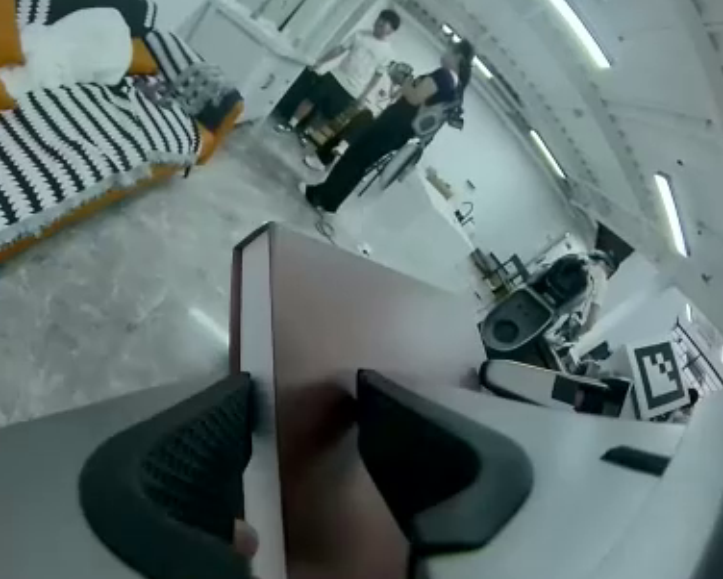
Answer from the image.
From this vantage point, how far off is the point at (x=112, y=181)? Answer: 58.2 centimetres
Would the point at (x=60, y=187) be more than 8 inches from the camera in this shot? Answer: Yes
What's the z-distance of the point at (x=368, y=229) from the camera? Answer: 295.4 centimetres
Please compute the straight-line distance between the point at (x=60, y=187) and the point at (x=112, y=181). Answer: 16.6 centimetres
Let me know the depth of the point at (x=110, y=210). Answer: 84.9 centimetres
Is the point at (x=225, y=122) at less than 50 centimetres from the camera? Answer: No
